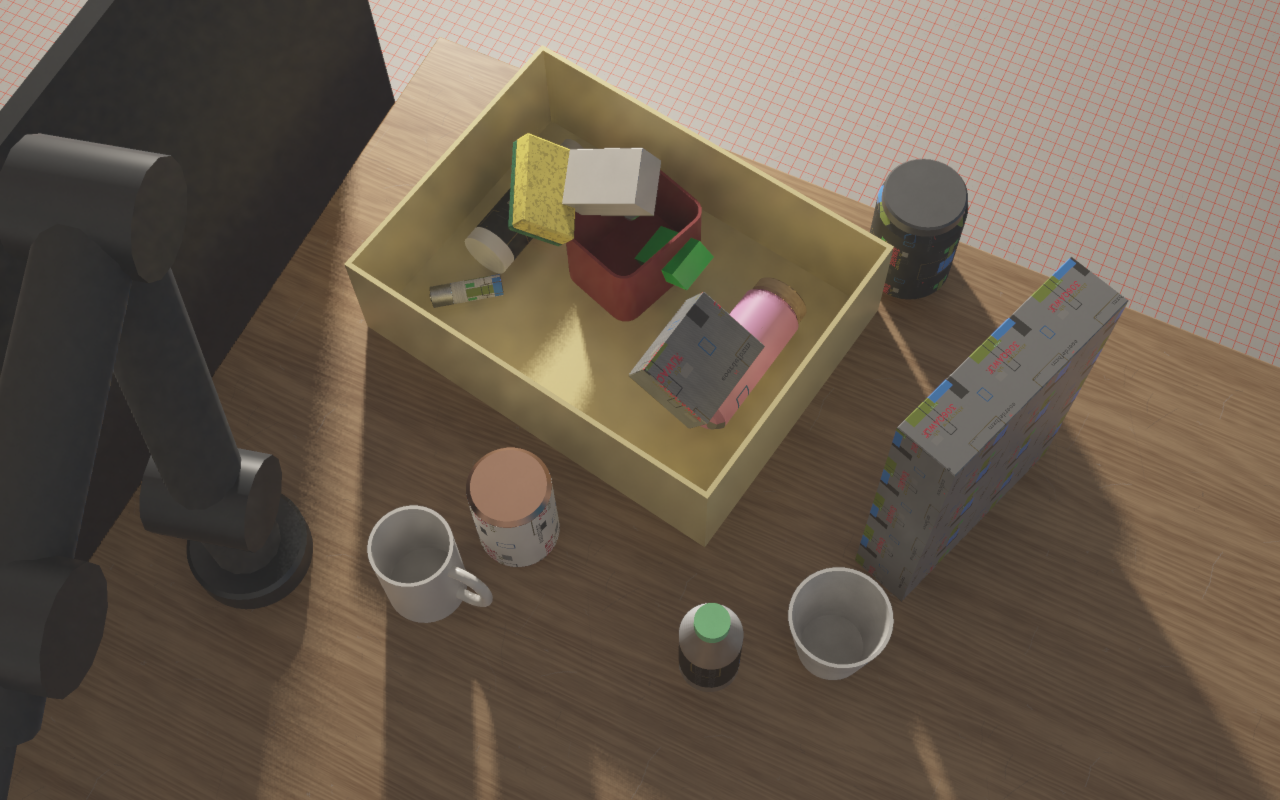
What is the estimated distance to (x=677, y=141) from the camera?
1.503m

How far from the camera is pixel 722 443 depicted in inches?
57.87

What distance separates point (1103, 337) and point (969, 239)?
1182 mm

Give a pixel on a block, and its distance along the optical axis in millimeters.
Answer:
[682, 262], 1479 millimeters

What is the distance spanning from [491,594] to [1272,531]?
0.710 m

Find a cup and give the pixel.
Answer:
[839, 622]

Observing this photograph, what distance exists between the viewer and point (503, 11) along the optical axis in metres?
2.590

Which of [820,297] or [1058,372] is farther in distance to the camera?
[820,297]

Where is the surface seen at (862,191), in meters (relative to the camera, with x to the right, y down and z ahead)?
(0.345, -0.323, 2.428)

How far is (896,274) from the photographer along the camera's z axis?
149.3 cm

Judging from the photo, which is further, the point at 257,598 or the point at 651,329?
the point at 651,329

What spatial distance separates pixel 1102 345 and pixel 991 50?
139.8 centimetres

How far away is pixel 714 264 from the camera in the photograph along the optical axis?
1.553 m

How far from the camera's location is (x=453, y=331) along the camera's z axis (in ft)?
4.571

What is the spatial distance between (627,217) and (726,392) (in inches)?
8.27

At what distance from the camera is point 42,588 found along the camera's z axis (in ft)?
2.930

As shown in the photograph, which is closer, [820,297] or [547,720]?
[547,720]

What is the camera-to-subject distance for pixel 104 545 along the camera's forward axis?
4.726 feet

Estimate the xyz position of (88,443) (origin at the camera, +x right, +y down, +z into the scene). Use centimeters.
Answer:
(-33.6, 2.6, 95.3)
